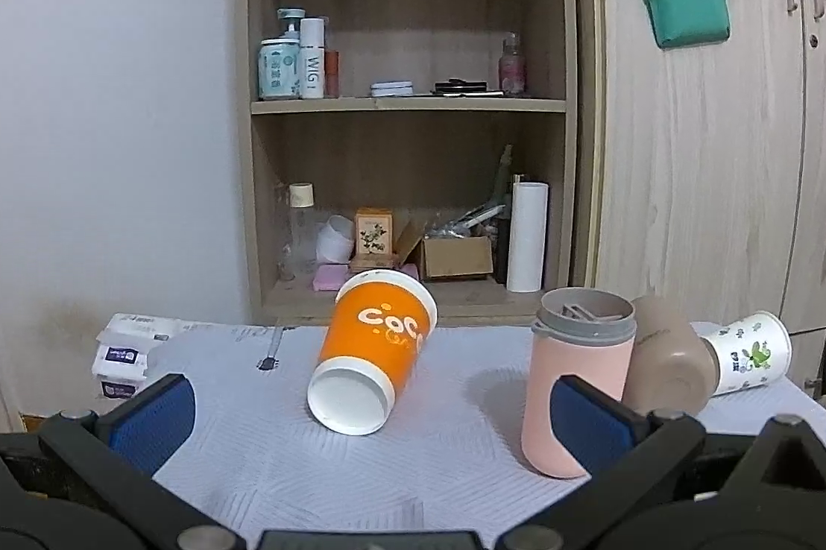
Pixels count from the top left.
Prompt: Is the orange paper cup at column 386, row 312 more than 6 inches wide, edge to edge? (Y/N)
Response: N

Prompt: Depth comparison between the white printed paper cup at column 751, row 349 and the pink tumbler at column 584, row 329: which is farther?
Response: Farther: the white printed paper cup

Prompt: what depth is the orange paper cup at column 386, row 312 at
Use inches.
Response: The camera is 17.0 inches from the orange paper cup at column 386, row 312.

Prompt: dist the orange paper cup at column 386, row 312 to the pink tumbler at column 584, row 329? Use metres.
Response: They're about 0.177 metres apart.

